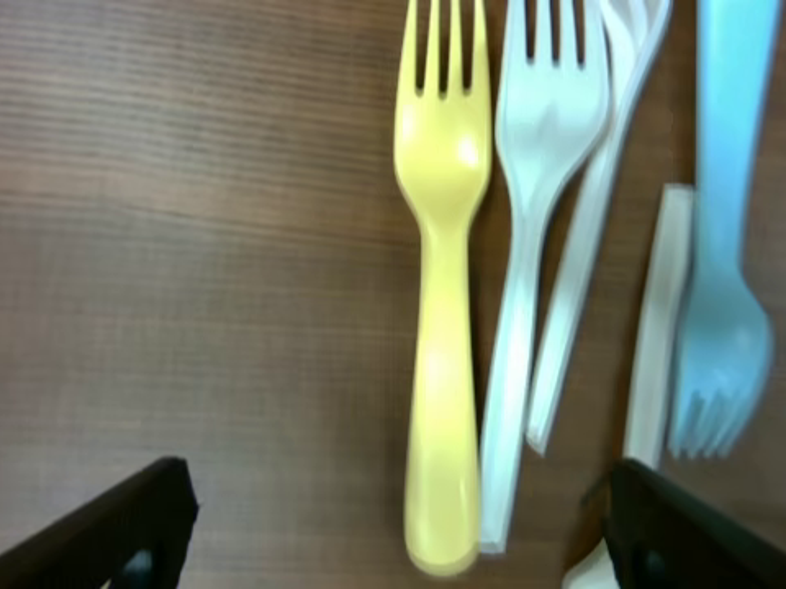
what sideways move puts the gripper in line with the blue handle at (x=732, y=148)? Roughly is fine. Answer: 9 centimeters right
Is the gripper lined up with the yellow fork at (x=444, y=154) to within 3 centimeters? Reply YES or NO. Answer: NO
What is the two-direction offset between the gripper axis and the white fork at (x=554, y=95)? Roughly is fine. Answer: 4 centimeters right / 6 centimeters up
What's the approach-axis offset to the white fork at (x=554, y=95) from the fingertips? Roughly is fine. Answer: Approx. 7 centimeters
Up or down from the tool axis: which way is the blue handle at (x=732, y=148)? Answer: Up
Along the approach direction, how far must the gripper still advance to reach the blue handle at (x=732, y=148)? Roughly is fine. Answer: Approx. 8 centimeters
